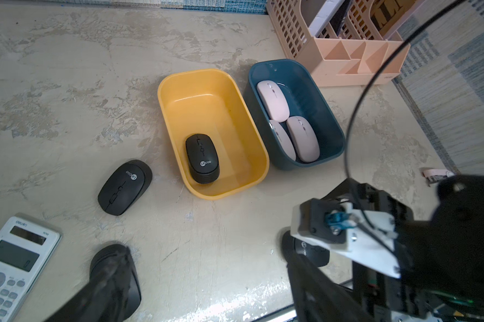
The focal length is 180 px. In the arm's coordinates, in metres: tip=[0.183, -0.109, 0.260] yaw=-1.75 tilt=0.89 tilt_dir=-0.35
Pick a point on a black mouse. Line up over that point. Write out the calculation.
Black mouse: pixel (128, 183)
Spot straight below the gripper: (185, 248)
Error right in the picture ≈ -0.102 m
Error up in the picture ≈ 0.095 m
Picture right, in the arm's axes = (cos(yaw), sin(yaw)) = (cos(-1.75), sin(-1.75)) = (-0.178, -0.984)
Picture up, in the arm's axes = (-sin(yaw), cos(yaw)) = (0.984, -0.178)
Move = error right × picture right + error up × picture up = -0.102 × (-0.178, -0.984) + 0.095 × (0.984, -0.178) = (0.112, 0.083) m
New position = tip + move = (0.183, -0.109) + (0.112, 0.083) = (0.295, -0.026) m
Length of the move = √(0.112² + 0.083²) = 0.139 m
Lined up before moving (within 0.02 m)? 0.139 ≥ 0.02, so no
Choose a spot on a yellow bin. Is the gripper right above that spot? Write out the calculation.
Yellow bin: pixel (203, 105)
Spot straight below the gripper: (185, 248)
Error right in the picture ≈ 0.024 m
Error up in the picture ≈ 0.280 m
Picture right, in the arm's axes = (cos(yaw), sin(yaw)) = (cos(-1.75), sin(-1.75)) = (-0.178, -0.984)
Picture up, in the arm's axes = (-sin(yaw), cos(yaw)) = (0.984, -0.178)
Move = error right × picture right + error up × picture up = 0.024 × (-0.178, -0.984) + 0.280 × (0.984, -0.178) = (0.271, -0.073) m
New position = tip + move = (0.183, -0.109) + (0.271, -0.073) = (0.454, -0.182) m
Length of the move = √(0.271² + (-0.073)²) = 0.281 m
Lined up (within 0.02 m)? 0.281 ≥ 0.02, so no
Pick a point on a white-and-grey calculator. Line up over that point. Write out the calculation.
White-and-grey calculator: pixel (17, 263)
Spot straight below the gripper: (185, 248)
Error right in the picture ≈ -0.233 m
Error up in the picture ≈ -0.016 m
Picture right, in the arm's axes = (cos(yaw), sin(yaw)) = (cos(-1.75), sin(-1.75)) = (-0.178, -0.984)
Picture up, in the arm's axes = (-sin(yaw), cos(yaw)) = (0.984, -0.178)
Move = error right × picture right + error up × picture up = -0.233 × (-0.178, -0.984) + (-0.016) × (0.984, -0.178) = (0.026, 0.232) m
New position = tip + move = (0.183, -0.109) + (0.026, 0.232) = (0.209, 0.123) m
Length of the move = √(0.026² + 0.232²) = 0.233 m
Lined up before moving (within 0.02 m)? 0.233 ≥ 0.02, so no
